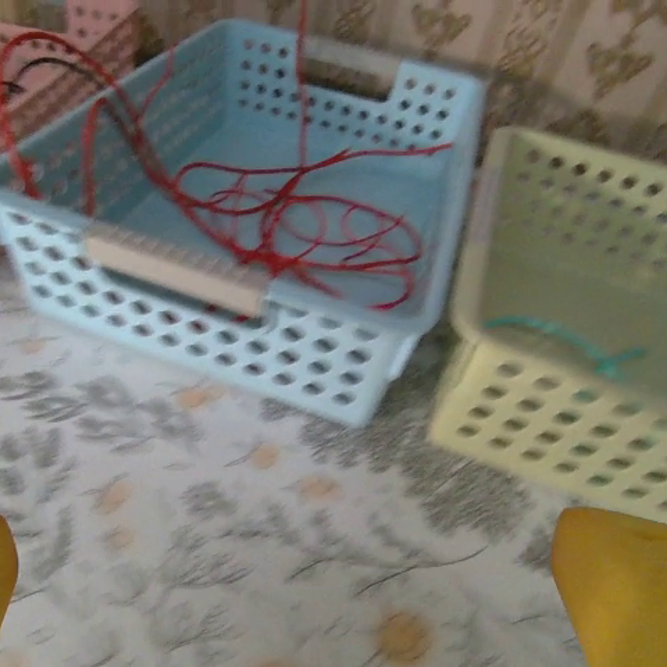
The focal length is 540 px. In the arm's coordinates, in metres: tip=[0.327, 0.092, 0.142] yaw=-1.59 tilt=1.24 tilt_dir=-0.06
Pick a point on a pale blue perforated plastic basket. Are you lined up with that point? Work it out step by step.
Pale blue perforated plastic basket: pixel (286, 348)
Going straight down, the gripper lands: below the picture
Error right in the picture ≈ 0.013 m
Error up in the picture ≈ 0.124 m
Picture right, in the arm's axes = (cos(yaw), sin(yaw)) = (cos(-1.59), sin(-1.59)) = (-0.019, -1.000)
Picture up, in the arm's axes = (-sin(yaw), cos(yaw)) = (1.000, -0.019)
Move = error right · picture right + error up · picture up = 0.013 · (-0.019, -1.000) + 0.124 · (1.000, -0.019) = (0.124, -0.015) m
Goal = tip + move = (0.327, 0.092) + (0.124, -0.015) = (0.451, 0.077) m
Distance to move = √(0.124² + (-0.015)²) = 0.125 m
Lined up (within 0.02 m)? 0.125 ≥ 0.02, so no
